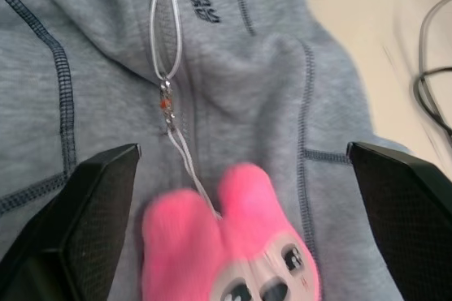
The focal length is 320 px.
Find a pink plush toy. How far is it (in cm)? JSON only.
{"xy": [240, 264], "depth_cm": 12.3}
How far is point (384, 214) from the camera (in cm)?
8.3
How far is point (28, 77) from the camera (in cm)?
12.4
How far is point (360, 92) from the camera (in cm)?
21.1
